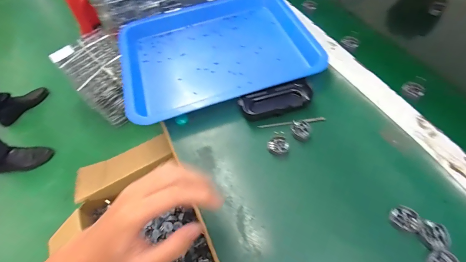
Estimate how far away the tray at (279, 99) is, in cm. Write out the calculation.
Edge pixels: (241, 112), (312, 90)
Actual span ≈ 11.5 cm
Span in pixels = sqrt((312 - 241)^2 + (112 - 90)^2) = 74 px
Focal length ≈ 260 px
Depth = focal length * actual span / span in pixels = 260 * 11.5 / 74 = 40.4 cm
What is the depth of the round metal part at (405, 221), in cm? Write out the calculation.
Edge pixels: (389, 212), (421, 224)
Actual span ≈ 3.9 cm
Span in pixels = sqrt((421 - 389)^2 + (224 - 212)^2) = 34 px
Depth = focal length * actual span / span in pixels = 260 * 3.9 / 34 = 29.8 cm
